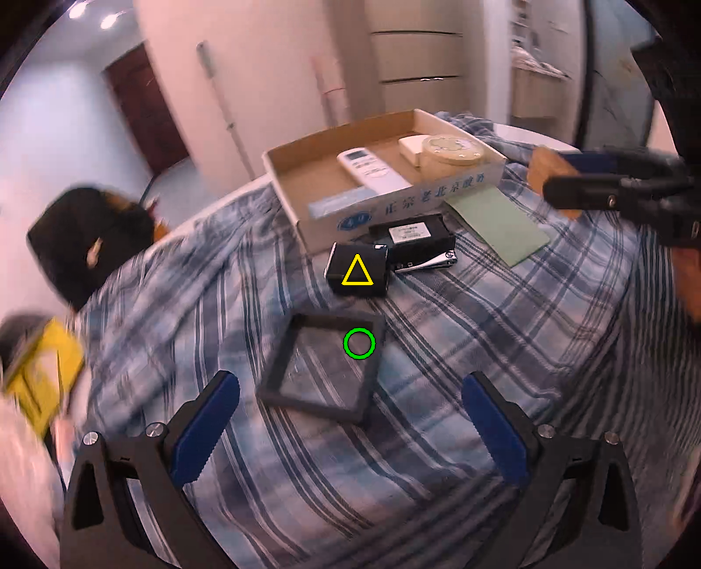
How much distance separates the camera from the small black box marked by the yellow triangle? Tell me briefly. Estimated at 7 inches.
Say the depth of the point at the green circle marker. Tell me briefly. About 7 inches from the camera.
